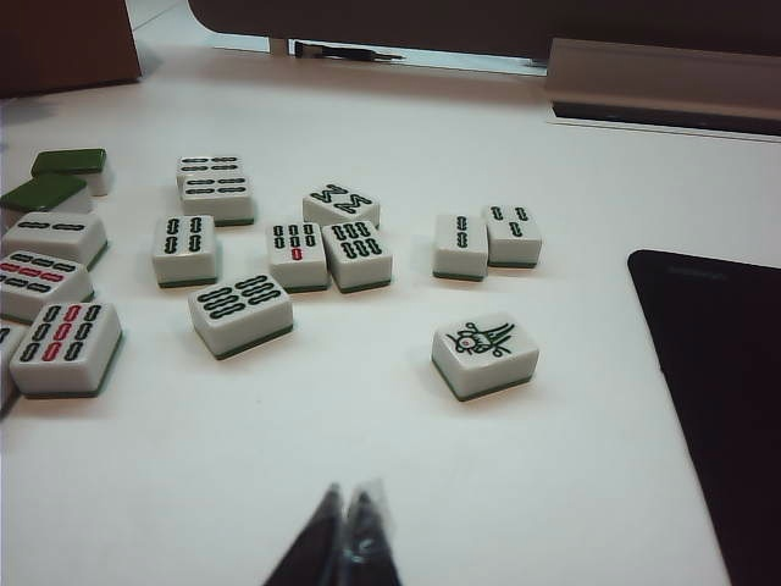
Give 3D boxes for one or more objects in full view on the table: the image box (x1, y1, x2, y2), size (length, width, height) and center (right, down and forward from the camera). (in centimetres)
- white mahjong tile: [432, 313, 539, 400], [4.4, 3.3, 2.2], [4.5, 3.3, 27.6] cm

